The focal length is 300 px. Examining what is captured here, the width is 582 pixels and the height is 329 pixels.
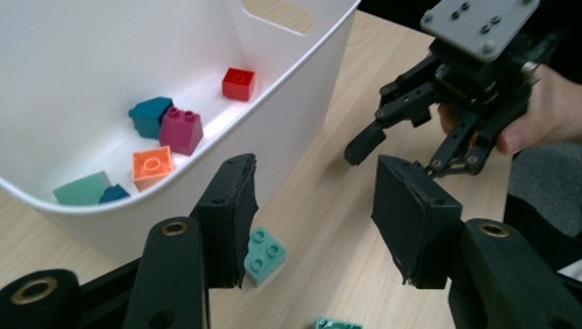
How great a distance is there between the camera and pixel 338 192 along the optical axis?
29.1 centimetres

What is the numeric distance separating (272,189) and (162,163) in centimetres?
9.9

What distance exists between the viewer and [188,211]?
12.5 centimetres

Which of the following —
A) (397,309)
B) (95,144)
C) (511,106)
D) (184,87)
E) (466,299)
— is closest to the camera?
(466,299)

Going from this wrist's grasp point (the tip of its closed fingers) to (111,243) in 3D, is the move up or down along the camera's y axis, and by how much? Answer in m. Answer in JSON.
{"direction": "down", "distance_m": 0.022}

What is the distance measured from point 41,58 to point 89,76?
0.124ft

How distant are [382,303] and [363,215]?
7.6 cm

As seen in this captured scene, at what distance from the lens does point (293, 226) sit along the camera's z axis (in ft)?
0.868

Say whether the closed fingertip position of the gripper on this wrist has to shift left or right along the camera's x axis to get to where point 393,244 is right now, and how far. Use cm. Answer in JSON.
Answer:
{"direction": "right", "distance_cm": 2.2}

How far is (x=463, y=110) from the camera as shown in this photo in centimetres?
22.0

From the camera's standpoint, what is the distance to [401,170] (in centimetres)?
9.2

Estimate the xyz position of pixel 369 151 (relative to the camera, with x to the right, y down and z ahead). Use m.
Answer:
(0.069, -0.012, 0.260)

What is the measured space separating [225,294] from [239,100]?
21.3 cm

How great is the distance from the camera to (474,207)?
29.3 cm

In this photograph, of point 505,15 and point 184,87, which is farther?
point 184,87

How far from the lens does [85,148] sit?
0.886ft

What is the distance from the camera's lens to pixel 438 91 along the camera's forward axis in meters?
0.232

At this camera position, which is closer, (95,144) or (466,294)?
(466,294)

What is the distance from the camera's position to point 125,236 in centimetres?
10.5

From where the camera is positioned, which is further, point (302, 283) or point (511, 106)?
point (302, 283)

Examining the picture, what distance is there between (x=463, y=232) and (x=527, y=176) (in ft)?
4.618

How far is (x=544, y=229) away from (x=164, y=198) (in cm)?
42.4

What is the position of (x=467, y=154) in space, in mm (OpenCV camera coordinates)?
(123, -7, 206)

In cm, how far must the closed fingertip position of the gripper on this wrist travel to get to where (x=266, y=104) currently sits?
5.7

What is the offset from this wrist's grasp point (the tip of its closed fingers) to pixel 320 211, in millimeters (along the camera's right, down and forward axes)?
(18, 36, 162)

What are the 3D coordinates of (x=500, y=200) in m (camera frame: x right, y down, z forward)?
(0.213, 0.037, 0.301)

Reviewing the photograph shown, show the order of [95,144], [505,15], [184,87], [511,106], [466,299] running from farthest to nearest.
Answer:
[184,87] > [95,144] > [511,106] > [505,15] > [466,299]
